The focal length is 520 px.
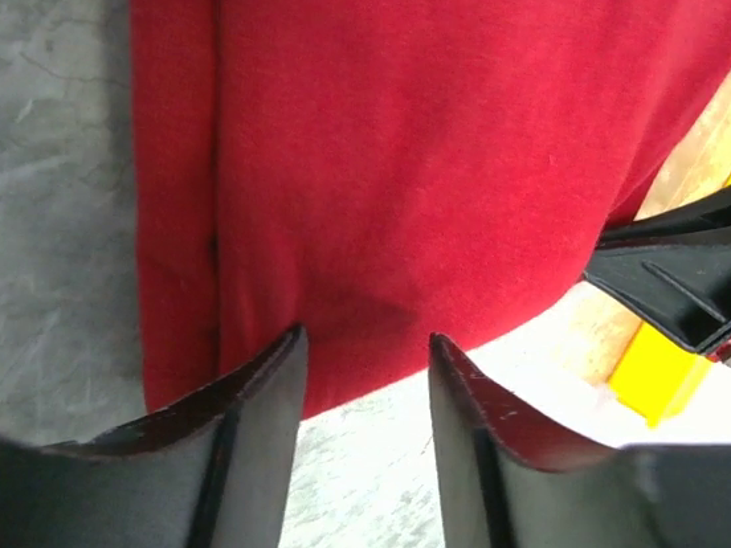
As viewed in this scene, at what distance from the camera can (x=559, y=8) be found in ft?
0.477

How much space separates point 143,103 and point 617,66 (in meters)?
0.158

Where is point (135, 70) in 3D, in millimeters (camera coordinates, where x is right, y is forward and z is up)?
(-43, 100, 38)

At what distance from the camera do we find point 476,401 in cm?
9.2

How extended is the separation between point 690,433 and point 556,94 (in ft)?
2.421

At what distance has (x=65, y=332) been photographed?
117 millimetres

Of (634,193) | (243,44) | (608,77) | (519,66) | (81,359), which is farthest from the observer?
(634,193)

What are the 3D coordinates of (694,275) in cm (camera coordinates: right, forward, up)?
(15.9, 24.3, -0.1)

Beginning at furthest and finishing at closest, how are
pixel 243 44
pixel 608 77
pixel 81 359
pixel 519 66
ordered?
1. pixel 608 77
2. pixel 519 66
3. pixel 81 359
4. pixel 243 44

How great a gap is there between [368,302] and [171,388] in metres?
0.058

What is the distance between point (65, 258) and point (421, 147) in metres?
0.088

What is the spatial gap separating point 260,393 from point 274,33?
2.76 inches

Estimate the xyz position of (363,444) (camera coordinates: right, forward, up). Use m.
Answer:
(-0.001, 0.234, -0.077)

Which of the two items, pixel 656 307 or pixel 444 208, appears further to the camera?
pixel 656 307

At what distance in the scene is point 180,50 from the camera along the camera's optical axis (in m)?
0.099

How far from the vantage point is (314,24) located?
106 mm

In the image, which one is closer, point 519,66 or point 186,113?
point 186,113

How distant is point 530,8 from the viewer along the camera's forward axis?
0.451ft

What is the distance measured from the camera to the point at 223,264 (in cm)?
12.4

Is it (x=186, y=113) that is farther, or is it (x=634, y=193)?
(x=634, y=193)

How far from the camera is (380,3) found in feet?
0.367

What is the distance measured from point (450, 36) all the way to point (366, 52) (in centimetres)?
2.5

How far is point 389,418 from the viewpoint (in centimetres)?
24.0
